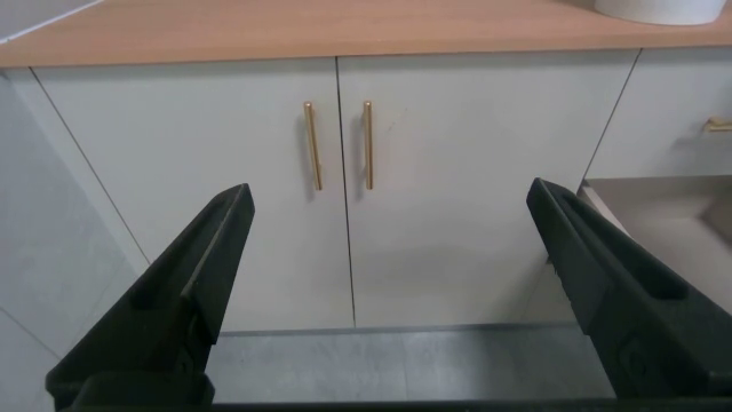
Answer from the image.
### How far into the scene is the cabinet doors near [459, 196], counting from the camera? Tell me briefly.
Close to 0.659 m.

### How far does the camera sit from the surface at [548, 282]? Tell me briefly.
Around 0.844 m.

### Depth-wise, how much farther is the surface at [295, 201] than the surface at [247, 105]? Tell me briefly.
Just about 0.125 m.

### What's the camera depth reading for the surface at [501, 314]? Tell me briefly.
Looks like 0.930 m.

### Quick one: depth of the surface at [601, 111]? Tell me briefly.
Depth: 0.557 m.

